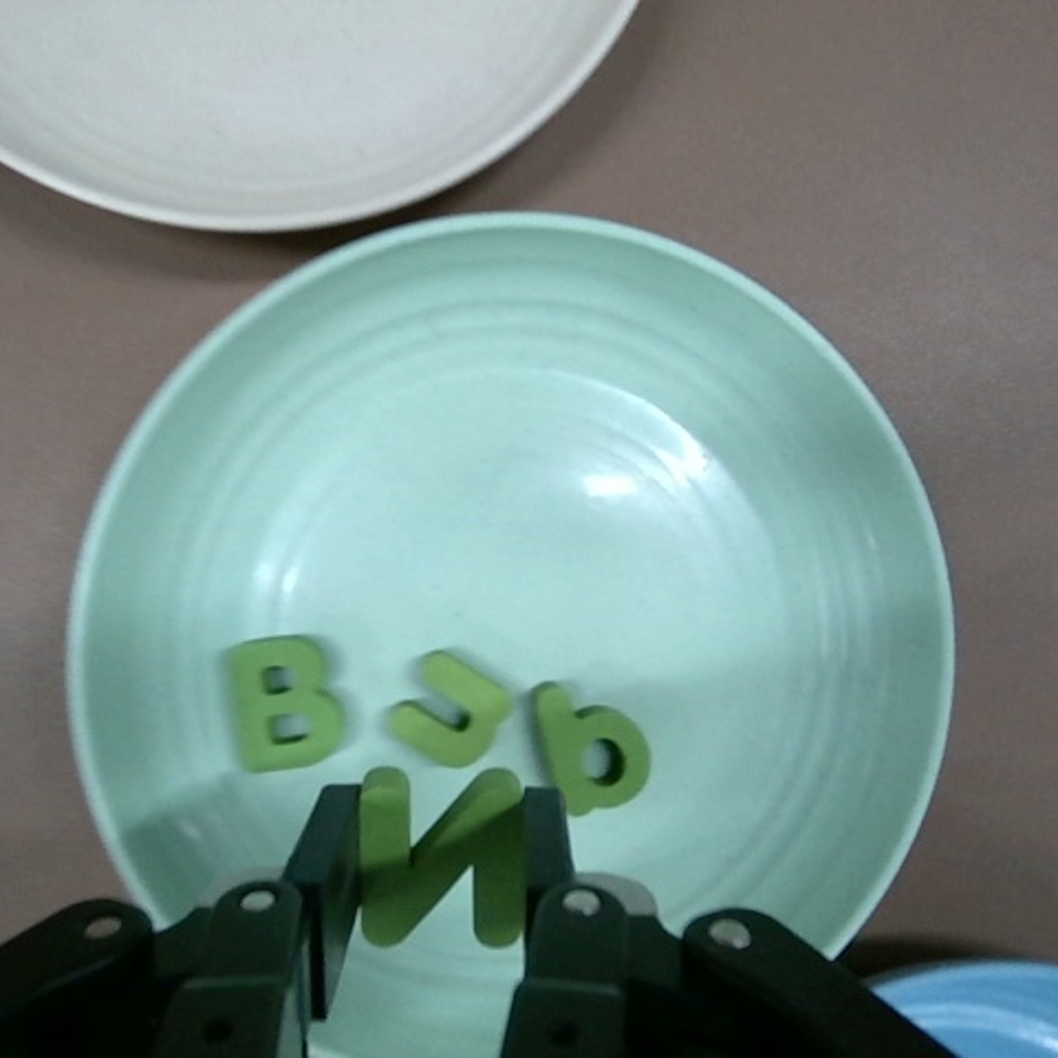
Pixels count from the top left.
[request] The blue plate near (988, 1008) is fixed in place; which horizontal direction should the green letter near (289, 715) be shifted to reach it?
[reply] right
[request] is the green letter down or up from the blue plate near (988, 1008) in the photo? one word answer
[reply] up
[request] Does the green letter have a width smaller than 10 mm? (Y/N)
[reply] N
